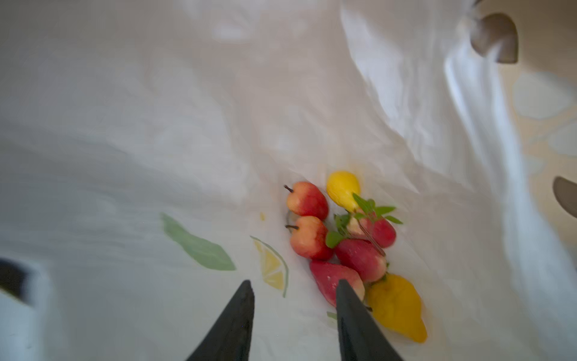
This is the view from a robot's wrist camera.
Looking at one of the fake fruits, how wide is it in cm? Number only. 4.3
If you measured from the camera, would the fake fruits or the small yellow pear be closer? fake fruits
